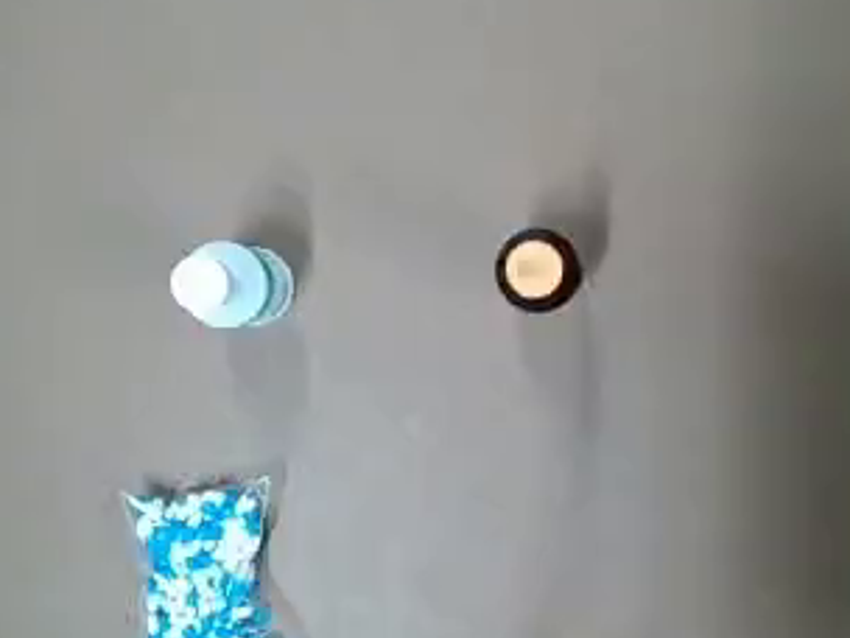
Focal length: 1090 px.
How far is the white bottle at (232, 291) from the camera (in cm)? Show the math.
Real size ≈ 4.5 cm
Edges: (232, 242), (232, 325)
Size in pixels = 325 - 242 = 83 px
Distance = focal length · real size / size in pixels = 1090 · 4.5 / 83 = 59.1 cm
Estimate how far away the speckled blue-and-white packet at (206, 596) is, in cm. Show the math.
Real size ≈ 7.6 cm
Edges: (143, 605), (268, 588)
Size in pixels = √((268 - 143)² + (605 - 588)²) = 126 px
Distance = focal length · real size / size in pixels = 1090 · 7.6 / 126 = 65.7 cm
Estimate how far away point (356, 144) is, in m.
0.638
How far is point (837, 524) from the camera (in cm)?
65.6
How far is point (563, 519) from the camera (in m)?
0.657
